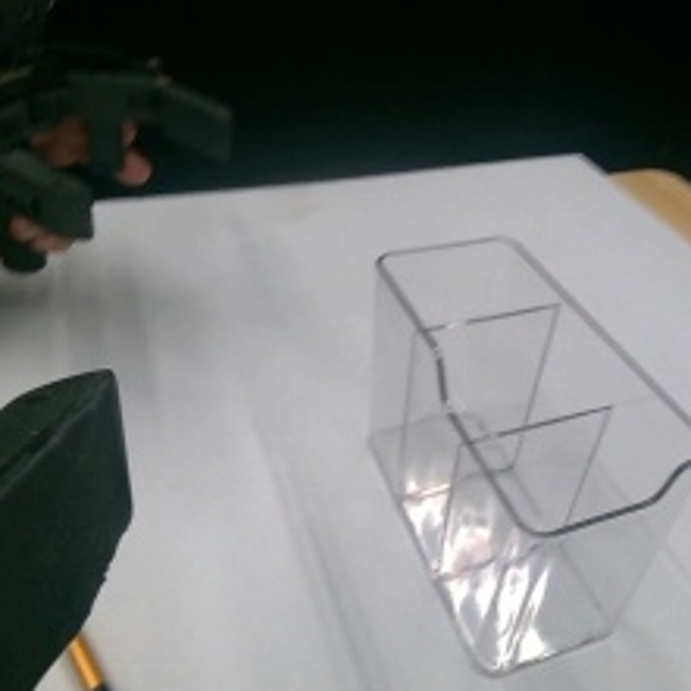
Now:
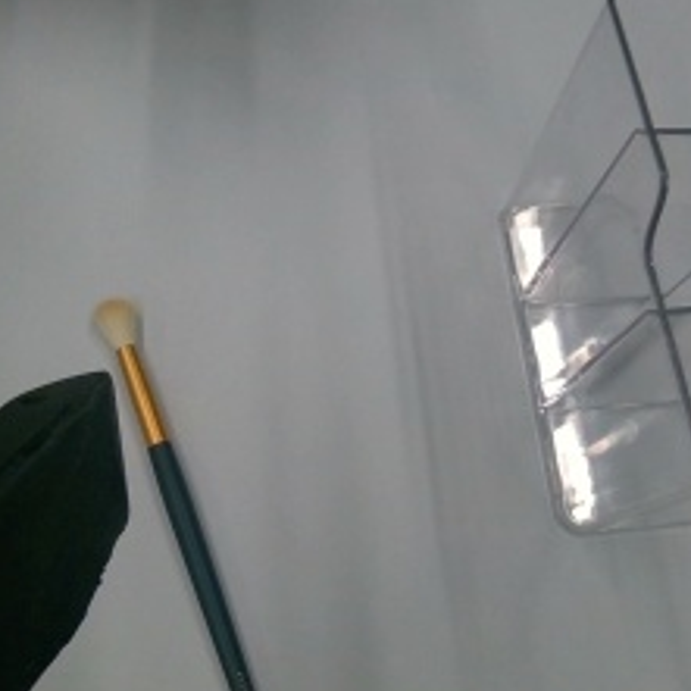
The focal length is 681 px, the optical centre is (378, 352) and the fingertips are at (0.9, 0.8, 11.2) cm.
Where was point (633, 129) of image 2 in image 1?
[412, 334]
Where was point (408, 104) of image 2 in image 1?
[275, 379]
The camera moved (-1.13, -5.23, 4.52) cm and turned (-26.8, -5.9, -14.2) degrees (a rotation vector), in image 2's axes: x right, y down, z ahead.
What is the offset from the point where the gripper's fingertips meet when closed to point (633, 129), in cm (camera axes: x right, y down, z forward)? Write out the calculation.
In image 1: (412, 334)
Lens distortion: small
Corrected for the turn = (412, 334) rotated by (26.8, 5.9, 14.2) degrees = (540, 7)
Parallax in y = 7 − 129 = -122 px
Pixels from centre = 7 − 352 = -345 px
Depth = (focal length × move down − pixels from centre × move ahead) ÷ parallax = (681 × (-5.23) − (-345) × 4.52) ÷ (-122) = (-3561.63 − (-1559.4)) ÷ (-122) = -2002.23 ÷ (-122) = 16.4 cm
Right of the camera = (x − centre x) × depth ÷ focal length = (633 − 378) × 16.4 ÷ 681 = 6.1 cm
Down from the camera = (y − centre y) × depth ÷ focal length = (129 − 352) × 16.4 ÷ 681 = -5.4 cm
Offset = (right, down, depth) − fingertips = (6.1, -5.4, 16.4) − (0.9, 0.8, 11.2) = (5.2, -6.2, 5.2) cm
Between the fingers? no
